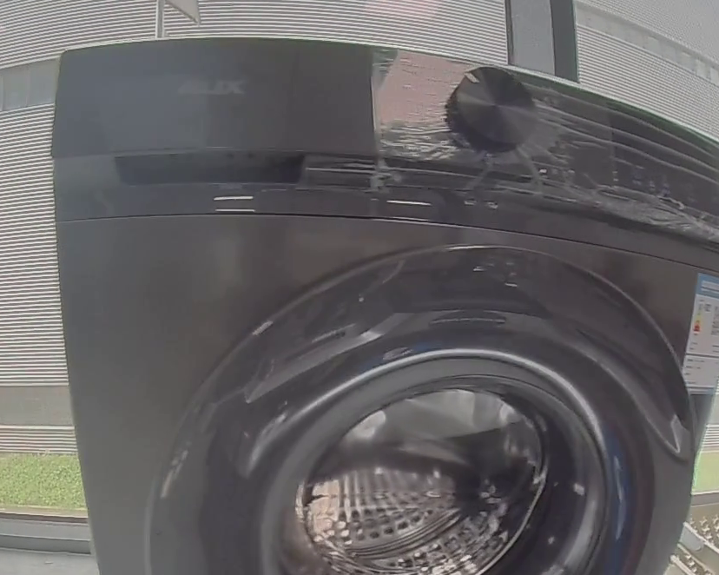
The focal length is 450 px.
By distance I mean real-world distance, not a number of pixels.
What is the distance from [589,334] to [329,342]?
0.184m

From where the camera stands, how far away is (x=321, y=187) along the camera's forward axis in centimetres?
29.3

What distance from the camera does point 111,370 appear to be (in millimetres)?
274

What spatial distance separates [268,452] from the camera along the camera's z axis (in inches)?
10.84

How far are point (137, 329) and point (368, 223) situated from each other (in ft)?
0.547

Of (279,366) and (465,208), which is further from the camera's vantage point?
(465,208)

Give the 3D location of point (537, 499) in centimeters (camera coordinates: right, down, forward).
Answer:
(18.4, 19.7, 40.6)

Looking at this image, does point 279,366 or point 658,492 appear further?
point 658,492

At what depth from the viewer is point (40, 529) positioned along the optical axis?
0.803 meters

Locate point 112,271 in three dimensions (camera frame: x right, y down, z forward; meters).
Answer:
(-0.159, -0.017, 0.270)

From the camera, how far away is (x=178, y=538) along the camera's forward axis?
0.256 meters

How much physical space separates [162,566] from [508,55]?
118.0 centimetres

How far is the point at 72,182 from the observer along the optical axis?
0.260 meters

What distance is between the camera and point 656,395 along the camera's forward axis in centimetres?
32.7

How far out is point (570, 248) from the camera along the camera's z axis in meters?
0.335

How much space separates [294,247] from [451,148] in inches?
4.79

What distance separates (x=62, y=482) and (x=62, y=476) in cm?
1.8

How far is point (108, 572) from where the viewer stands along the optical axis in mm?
276

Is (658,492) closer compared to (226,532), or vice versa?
(226,532)

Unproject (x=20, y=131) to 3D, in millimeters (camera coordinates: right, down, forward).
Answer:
(-697, -383, 810)

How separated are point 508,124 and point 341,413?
0.228m
